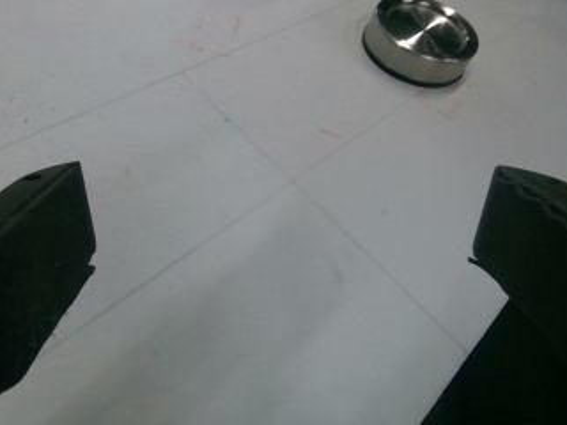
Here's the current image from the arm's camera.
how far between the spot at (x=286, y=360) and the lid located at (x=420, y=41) 21.1 centimeters
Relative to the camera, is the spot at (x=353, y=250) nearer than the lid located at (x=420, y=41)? yep
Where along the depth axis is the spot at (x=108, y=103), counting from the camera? 19.2 centimeters
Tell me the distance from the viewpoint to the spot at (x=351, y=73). 24.5 centimeters
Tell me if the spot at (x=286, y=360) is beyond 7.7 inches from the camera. nope
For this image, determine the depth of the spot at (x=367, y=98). 23.6 centimeters
